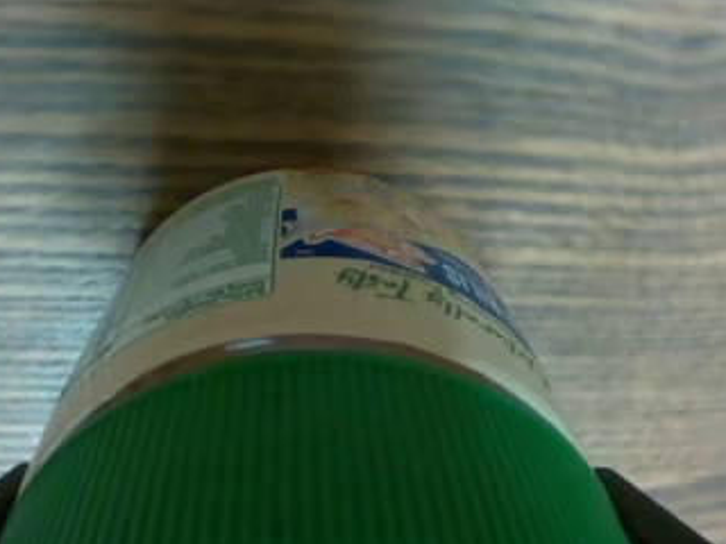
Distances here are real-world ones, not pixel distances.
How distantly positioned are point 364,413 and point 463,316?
0.078 ft

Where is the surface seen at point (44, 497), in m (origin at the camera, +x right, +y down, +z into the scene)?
(-0.029, 0.020, 0.066)

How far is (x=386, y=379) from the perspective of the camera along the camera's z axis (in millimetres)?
69

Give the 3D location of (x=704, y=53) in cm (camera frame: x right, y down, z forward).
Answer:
(5.6, -3.6, 12.2)

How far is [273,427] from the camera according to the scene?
0.06 m

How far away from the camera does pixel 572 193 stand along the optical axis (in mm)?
130

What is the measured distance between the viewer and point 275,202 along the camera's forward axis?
0.342ft

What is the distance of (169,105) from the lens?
0.383ft

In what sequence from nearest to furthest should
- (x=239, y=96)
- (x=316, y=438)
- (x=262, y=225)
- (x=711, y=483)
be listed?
(x=316, y=438) → (x=262, y=225) → (x=239, y=96) → (x=711, y=483)

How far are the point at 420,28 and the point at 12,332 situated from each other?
0.293 feet

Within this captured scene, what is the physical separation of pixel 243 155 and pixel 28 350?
2.15 inches

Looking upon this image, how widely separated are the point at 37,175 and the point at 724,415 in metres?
0.14

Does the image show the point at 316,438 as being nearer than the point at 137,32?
Yes

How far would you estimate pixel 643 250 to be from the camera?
0.14 m

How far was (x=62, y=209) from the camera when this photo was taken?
122 mm

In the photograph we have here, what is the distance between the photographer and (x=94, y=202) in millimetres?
122

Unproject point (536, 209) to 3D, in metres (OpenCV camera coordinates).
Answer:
(0.030, -0.011, 0.131)

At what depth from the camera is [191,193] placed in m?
0.12

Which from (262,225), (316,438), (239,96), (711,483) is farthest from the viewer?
(711,483)

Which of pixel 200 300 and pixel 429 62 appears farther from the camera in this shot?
pixel 429 62

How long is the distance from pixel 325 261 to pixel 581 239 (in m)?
0.07

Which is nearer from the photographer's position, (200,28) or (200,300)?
(200,300)

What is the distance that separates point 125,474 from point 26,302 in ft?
0.26
